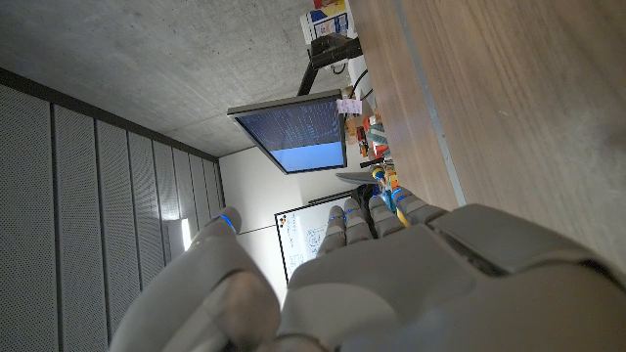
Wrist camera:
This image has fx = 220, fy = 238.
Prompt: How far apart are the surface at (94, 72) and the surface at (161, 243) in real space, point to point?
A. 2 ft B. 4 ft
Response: B

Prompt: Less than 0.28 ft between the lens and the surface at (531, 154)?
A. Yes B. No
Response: B

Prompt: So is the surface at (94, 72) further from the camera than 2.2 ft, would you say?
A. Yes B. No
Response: A

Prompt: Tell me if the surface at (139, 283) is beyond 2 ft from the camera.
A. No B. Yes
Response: B

